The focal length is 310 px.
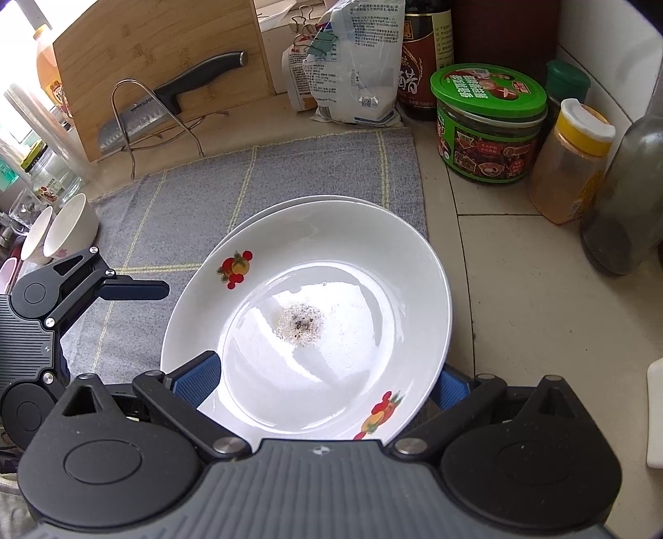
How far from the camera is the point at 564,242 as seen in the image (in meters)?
0.194

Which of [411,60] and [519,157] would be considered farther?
[411,60]

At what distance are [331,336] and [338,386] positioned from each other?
2.9 centimetres

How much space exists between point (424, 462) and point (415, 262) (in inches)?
4.67

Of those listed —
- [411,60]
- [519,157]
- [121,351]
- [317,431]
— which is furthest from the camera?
[121,351]

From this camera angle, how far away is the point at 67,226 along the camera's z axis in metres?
0.361

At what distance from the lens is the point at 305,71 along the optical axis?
0.900 feet

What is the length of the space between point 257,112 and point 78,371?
408 mm

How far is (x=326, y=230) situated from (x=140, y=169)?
392mm

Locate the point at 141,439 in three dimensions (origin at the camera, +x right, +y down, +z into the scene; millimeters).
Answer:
(-39, 34, 52)

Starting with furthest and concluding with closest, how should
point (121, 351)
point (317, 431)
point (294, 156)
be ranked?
1. point (294, 156)
2. point (121, 351)
3. point (317, 431)

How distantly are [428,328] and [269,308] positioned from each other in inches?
3.90

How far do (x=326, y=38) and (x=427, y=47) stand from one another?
96 millimetres

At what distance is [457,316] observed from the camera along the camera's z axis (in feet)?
0.646

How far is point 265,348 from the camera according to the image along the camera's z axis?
0.180 m

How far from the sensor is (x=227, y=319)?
0.636 ft

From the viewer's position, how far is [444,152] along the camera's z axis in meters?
0.245

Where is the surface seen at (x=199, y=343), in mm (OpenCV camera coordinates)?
(-76, 38, 182)

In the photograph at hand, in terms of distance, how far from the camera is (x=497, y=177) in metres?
0.221

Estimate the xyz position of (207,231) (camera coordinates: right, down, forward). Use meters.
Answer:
(-0.113, -0.052, 0.293)

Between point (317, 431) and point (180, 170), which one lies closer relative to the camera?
point (317, 431)

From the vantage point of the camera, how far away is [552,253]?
194mm

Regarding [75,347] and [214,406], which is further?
[75,347]
